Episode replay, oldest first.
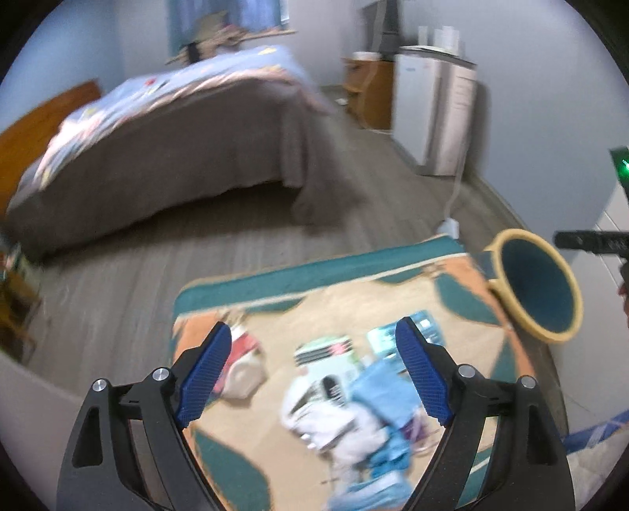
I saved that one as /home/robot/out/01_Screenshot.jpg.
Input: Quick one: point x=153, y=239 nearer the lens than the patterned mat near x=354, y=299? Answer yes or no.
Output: no
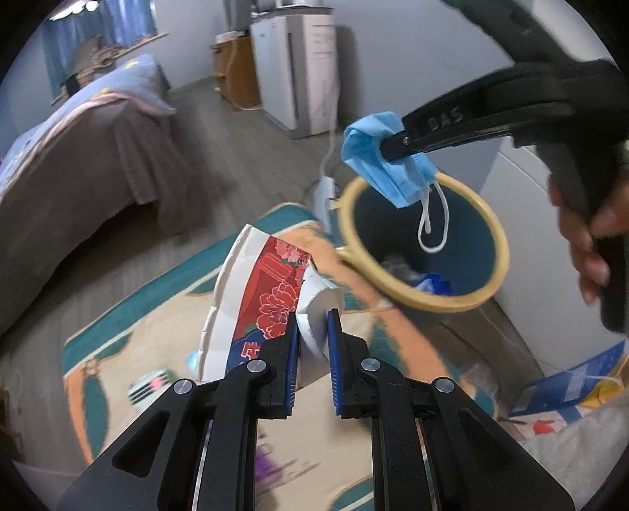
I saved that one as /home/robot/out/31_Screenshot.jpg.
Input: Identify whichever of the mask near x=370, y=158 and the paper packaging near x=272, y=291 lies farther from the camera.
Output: mask
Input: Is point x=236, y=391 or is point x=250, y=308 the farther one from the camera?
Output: point x=250, y=308
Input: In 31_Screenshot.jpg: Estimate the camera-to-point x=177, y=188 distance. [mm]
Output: 682
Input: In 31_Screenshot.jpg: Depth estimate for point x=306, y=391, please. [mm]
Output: 224
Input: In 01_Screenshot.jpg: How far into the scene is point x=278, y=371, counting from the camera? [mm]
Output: 286
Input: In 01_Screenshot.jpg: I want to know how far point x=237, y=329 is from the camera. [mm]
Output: 311
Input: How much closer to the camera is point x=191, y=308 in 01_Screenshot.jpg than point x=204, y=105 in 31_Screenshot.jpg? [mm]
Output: 1161
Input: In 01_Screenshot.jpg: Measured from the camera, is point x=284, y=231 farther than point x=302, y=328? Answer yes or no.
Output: yes
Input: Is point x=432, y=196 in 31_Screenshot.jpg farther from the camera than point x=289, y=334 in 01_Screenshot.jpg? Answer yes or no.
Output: yes
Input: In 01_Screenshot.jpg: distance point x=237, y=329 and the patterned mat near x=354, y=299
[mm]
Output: 171
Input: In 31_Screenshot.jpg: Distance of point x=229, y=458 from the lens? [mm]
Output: 38
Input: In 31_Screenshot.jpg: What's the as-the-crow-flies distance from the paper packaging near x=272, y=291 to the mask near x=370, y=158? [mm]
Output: 123
